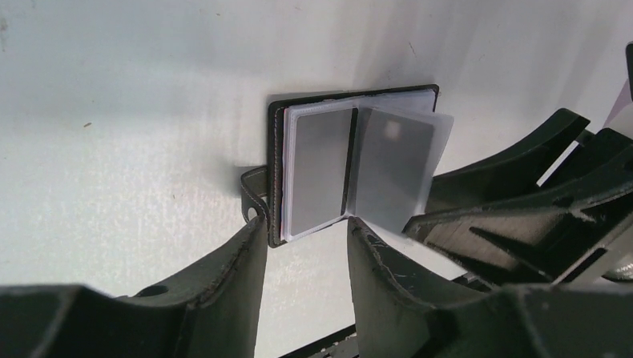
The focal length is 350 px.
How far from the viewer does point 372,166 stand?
246 millimetres

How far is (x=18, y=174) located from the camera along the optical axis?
143 millimetres

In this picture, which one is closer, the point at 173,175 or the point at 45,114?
the point at 45,114

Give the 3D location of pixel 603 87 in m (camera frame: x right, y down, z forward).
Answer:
(0.447, -0.142, 0.543)

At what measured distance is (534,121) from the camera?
1.439 ft

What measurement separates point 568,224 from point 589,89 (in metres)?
0.441

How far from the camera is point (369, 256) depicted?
0.096 meters

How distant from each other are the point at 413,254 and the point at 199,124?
0.289 meters

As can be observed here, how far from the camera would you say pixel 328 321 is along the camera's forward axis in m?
0.337

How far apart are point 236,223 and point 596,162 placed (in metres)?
0.219

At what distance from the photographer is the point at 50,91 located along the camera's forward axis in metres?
0.139

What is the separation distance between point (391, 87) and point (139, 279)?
0.212 m

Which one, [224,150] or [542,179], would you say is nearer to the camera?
[224,150]

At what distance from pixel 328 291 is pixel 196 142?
0.195 m

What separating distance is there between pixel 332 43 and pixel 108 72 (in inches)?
4.90

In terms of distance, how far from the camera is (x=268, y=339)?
0.293 metres

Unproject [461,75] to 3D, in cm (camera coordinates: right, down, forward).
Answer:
(12.8, -9.1, 30.5)

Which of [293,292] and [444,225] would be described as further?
[293,292]

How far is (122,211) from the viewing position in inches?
6.92

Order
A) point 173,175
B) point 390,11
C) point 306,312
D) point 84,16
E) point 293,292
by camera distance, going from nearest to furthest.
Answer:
point 84,16
point 173,175
point 390,11
point 293,292
point 306,312

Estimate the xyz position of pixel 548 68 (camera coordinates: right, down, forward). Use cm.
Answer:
(26.8, -12.8, 40.2)

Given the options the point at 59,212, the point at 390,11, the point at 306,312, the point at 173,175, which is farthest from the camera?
the point at 306,312

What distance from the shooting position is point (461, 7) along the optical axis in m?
0.271
